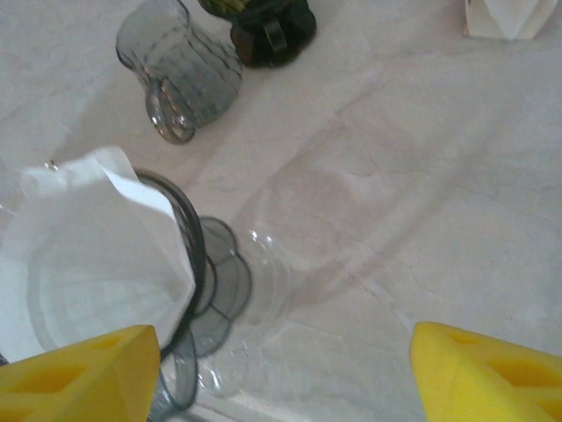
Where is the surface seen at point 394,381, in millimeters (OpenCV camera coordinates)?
(92, 132, 268)

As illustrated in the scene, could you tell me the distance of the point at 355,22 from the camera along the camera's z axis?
35.9 centimetres

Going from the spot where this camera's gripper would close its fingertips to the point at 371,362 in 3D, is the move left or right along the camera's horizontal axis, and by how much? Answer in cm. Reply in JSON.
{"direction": "right", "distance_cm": 7.5}

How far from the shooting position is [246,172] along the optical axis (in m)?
0.351

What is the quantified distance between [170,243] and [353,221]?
0.192 m

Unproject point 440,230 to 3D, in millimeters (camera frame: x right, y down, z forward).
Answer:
(136, 15, 286)

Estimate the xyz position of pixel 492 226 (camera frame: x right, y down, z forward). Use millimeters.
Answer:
(174, 11, 276)

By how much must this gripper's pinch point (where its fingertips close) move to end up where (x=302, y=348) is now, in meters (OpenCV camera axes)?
(0.020, 0.081, 0.201)

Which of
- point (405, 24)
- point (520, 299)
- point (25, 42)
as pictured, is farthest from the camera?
point (25, 42)

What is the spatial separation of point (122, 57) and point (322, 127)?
0.196m

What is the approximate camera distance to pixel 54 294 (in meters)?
0.180

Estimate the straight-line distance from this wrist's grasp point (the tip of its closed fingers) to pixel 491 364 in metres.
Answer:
0.048

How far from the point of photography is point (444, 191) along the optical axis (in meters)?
0.293

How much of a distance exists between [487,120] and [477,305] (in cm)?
15.7

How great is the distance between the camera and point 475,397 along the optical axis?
6.5 centimetres

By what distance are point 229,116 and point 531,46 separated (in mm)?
289

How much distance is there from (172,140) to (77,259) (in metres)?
0.166

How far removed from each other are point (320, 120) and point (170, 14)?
7.03 inches

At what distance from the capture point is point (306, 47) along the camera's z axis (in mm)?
369

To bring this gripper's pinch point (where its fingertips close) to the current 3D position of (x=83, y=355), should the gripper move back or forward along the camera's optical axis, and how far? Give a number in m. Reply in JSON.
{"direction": "back", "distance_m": 0.020}

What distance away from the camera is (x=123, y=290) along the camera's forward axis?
205 mm

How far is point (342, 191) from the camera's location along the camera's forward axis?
31.8 centimetres

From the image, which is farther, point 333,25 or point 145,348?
point 333,25

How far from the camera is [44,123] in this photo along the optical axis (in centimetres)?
45.6

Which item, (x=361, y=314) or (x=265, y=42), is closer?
(x=361, y=314)

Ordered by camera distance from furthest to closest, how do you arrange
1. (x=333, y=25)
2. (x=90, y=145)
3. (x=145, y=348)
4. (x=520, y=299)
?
(x=90, y=145) > (x=333, y=25) > (x=520, y=299) > (x=145, y=348)

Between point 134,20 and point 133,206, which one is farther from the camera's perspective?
point 134,20
